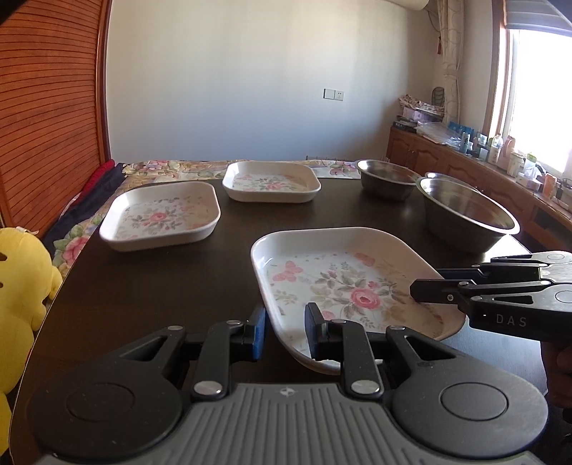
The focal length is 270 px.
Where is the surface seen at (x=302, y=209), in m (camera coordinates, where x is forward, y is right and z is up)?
(0.367, 0.019, 0.056)

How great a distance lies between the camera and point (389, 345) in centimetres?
8.8

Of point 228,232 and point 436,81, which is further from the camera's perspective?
point 436,81

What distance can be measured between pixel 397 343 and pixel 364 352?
0.048 feet

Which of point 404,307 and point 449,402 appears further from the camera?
point 404,307

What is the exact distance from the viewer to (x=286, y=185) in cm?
43.4

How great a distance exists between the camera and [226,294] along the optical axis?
0.724 ft

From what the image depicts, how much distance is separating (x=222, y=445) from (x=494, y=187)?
65.94 inches

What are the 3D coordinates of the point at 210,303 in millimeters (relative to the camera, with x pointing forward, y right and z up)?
(210, -64, -45)

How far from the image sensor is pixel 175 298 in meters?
0.210

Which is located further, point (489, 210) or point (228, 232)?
point (489, 210)

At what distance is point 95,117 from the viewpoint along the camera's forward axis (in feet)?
2.780

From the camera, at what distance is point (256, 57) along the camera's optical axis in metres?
1.646

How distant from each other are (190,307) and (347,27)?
2373 millimetres

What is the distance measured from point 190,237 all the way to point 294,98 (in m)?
2.011

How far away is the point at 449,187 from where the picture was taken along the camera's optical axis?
0.381 m

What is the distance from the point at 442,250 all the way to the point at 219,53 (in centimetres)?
208.0

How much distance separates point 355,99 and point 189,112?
4.495 ft

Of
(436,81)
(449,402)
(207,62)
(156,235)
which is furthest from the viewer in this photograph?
(436,81)

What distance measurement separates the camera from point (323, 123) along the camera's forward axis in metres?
2.042

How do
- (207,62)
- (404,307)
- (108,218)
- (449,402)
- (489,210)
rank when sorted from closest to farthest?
1. (449,402)
2. (404,307)
3. (108,218)
4. (489,210)
5. (207,62)

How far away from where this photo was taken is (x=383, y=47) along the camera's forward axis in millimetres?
1687

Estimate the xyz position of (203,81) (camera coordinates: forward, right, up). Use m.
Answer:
(1.674, -0.651, 1.284)
